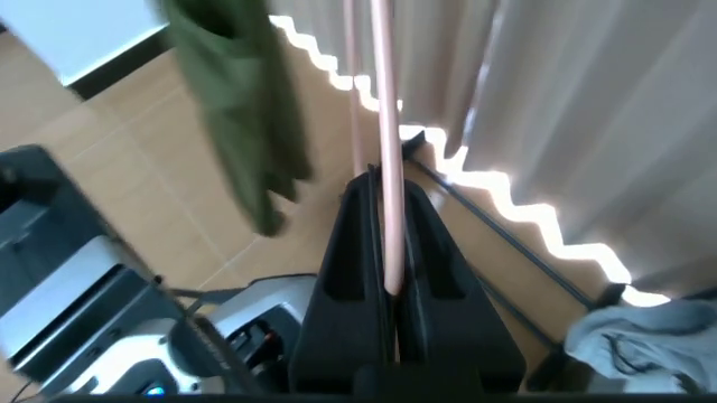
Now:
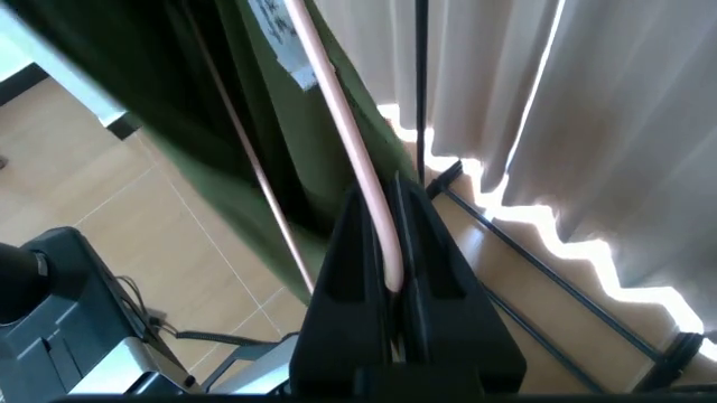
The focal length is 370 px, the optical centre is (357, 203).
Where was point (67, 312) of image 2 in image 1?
[38, 216]
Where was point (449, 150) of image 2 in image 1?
[415, 119]
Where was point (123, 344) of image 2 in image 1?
[92, 242]
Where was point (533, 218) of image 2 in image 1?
[488, 185]
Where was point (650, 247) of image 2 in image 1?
[587, 204]
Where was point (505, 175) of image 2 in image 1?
[463, 143]
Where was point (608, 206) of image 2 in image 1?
[553, 167]
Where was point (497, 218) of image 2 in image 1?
[457, 184]
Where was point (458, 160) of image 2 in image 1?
[422, 129]
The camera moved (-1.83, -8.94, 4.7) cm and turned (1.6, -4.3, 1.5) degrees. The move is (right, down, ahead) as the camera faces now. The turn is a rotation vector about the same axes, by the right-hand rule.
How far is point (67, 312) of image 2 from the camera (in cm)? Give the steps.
Match in image 1: (38, 216)
Lens distortion: small
Corrected for the turn = (38, 216) rotated by (-1.6, 4.3, -1.5) degrees = (84, 233)
Shift in y = 233 - 312 = -79 px
Pixels from centre = 233 - 203 = 30 px
Depth = (focal length * move down - pixels from centre * move ahead) / shift = (370 * (-8.94) - 30 * 4.7) / (-79) = (-3307.8 - 141) / (-79) = -3448.8 / (-79) = 43.7 cm
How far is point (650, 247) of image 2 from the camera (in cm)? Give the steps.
Match in image 1: (587, 204)
Lens distortion: small
Corrected for the turn = (587, 204) rotated by (-1.6, 4.3, -1.5) degrees = (628, 208)
Shift in y = 208 - 247 = -39 px
Pixels from centre = 208 - 203 = 5 px
Depth = (focal length * move down - pixels from centre * move ahead) / shift = (370 * (-8.94) - 5 * 4.7) / (-39) = (-3307.8 - 23.5) / (-39) = -3331.3 / (-39) = 85.4 cm
